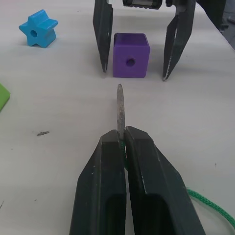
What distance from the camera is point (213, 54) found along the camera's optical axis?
21.1 cm

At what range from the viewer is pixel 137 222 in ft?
0.22

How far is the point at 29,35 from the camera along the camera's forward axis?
0.656 feet

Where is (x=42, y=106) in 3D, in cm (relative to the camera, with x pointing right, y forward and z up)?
(-5.5, 13.8, 0.8)

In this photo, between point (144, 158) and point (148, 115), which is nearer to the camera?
point (144, 158)

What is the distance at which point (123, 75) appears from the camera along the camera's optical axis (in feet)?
0.56

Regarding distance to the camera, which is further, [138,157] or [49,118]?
[49,118]

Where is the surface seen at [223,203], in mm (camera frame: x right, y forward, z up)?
(50, 94, -41)

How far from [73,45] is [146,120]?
0.14 meters

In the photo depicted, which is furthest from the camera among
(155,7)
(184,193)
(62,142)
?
(155,7)

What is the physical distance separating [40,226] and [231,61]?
215 mm

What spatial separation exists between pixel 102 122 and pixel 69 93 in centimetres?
4.2

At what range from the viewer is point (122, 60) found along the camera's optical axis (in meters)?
0.16

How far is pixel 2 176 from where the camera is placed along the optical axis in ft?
0.32

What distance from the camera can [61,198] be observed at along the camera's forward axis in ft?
0.30

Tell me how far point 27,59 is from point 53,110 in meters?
0.09

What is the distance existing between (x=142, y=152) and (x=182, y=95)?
96 millimetres

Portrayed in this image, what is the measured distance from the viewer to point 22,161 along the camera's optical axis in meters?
0.10

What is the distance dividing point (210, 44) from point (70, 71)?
16.6 cm

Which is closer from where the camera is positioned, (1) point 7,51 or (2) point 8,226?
(2) point 8,226

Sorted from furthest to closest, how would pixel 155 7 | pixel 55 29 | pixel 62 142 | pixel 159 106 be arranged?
pixel 55 29 → pixel 155 7 → pixel 159 106 → pixel 62 142

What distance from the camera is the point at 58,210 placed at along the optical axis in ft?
0.28

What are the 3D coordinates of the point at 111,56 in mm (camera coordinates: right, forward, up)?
(-6, 198, 63)
